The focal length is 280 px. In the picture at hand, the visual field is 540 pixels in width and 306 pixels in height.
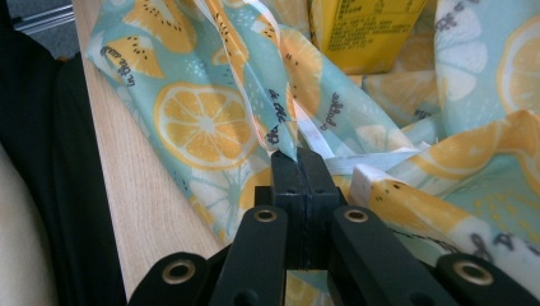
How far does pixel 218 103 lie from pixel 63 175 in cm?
14.4

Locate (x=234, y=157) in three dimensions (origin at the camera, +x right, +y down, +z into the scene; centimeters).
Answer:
(-1.7, 0.2, 13.5)

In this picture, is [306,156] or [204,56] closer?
[306,156]

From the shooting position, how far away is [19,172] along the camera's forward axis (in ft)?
0.623

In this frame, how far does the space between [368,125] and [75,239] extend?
0.643 feet

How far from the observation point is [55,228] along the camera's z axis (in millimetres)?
182

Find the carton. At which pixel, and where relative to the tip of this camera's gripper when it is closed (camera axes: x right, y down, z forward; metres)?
[366, 32], offset (0.036, -0.062, 0.016)

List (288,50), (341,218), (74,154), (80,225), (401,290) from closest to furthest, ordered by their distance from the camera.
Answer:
(401,290) < (341,218) < (288,50) < (80,225) < (74,154)

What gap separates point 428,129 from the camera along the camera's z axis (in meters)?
0.129

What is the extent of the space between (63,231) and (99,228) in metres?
0.021

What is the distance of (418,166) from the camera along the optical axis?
0.096 metres

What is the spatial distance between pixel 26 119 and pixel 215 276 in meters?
0.238

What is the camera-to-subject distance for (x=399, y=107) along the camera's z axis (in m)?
0.148

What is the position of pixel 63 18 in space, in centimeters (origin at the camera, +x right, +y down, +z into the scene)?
(-75.5, -49.1, 100.5)

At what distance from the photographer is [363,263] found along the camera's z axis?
0.177ft

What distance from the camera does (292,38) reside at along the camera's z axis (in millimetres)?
132

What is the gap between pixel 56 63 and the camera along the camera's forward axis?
0.258 m

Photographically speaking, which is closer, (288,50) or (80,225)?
(288,50)
